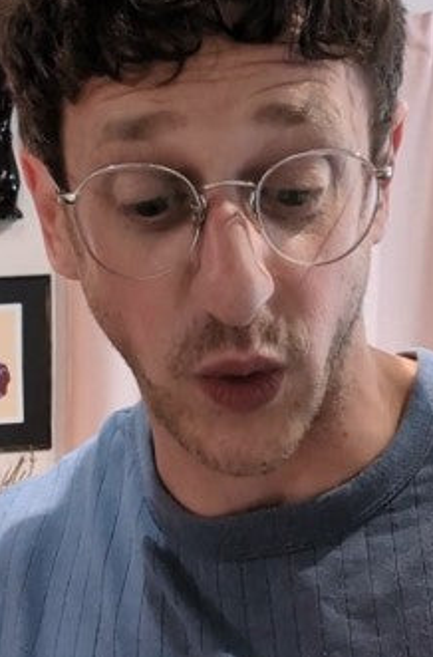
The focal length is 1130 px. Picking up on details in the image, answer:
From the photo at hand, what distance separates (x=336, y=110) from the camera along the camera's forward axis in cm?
85

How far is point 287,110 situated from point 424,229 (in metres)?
2.80

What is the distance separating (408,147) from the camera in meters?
3.52

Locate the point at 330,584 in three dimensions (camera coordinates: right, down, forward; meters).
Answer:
(0.08, 0.19, 0.83)

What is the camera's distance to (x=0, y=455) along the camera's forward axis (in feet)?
11.4

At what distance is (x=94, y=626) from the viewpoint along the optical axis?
0.89m

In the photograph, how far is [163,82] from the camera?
82 centimetres

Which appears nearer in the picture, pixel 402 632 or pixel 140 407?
pixel 402 632

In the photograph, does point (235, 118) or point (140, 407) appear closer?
point (235, 118)

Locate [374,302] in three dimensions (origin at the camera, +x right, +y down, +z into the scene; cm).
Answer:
(49, -8, 353)

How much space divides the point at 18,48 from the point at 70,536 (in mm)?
408

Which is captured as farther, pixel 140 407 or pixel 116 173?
pixel 140 407

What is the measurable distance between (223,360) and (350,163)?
18 centimetres

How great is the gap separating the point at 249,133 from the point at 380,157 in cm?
16

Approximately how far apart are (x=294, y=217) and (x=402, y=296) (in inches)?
110

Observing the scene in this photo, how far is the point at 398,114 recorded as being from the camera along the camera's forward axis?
98cm

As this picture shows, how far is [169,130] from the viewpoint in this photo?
818mm

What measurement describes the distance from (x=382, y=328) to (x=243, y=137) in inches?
111

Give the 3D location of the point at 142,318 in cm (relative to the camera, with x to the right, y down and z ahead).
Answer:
(-6, -1, 87)

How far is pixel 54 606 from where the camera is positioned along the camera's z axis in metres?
0.92

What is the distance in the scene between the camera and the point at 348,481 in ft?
2.80
